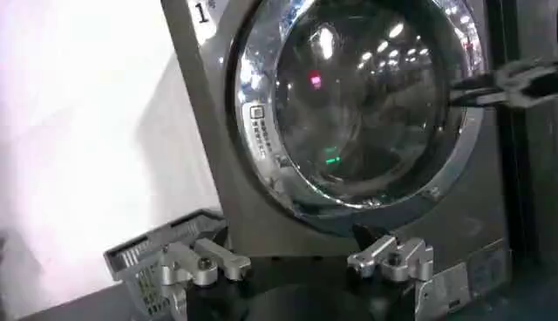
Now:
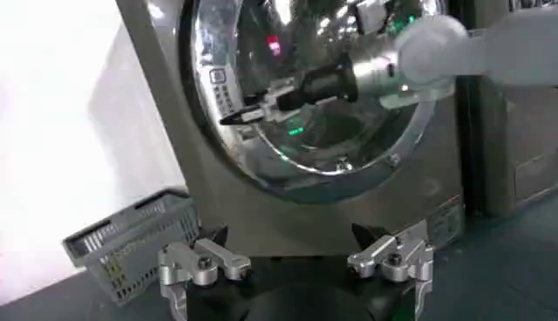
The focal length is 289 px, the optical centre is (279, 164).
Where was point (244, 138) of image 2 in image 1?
[281, 165]
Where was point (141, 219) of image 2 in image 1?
[176, 237]
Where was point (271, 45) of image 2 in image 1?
[313, 80]
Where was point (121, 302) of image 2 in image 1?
[151, 318]
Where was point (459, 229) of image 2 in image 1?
[505, 277]
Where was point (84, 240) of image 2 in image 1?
[122, 254]
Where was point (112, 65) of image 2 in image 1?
[162, 93]
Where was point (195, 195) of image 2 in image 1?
[229, 218]
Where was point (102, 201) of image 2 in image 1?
[141, 217]
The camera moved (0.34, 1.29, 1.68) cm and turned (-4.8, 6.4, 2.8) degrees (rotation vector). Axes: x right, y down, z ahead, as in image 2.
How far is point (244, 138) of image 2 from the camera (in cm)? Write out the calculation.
Same point in image 1: (281, 165)
Lens distortion: small
With the camera's turn undone = (281, 165) rotated by (4.8, -6.4, -2.8) degrees = (248, 141)
Parallax in x = 248 - 244 = 4 px, too small to triangulate
Depth by eye ≈ 56.9 cm
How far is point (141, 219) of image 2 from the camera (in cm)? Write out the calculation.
Same point in image 1: (176, 237)
Lens distortion: small
With the camera's turn undone = (176, 237) rotated by (4.8, -6.4, -2.8) degrees = (144, 220)
Parallax in x = 144 - 141 = 3 px, too small to triangulate
Depth by eye ≈ 131.0 cm
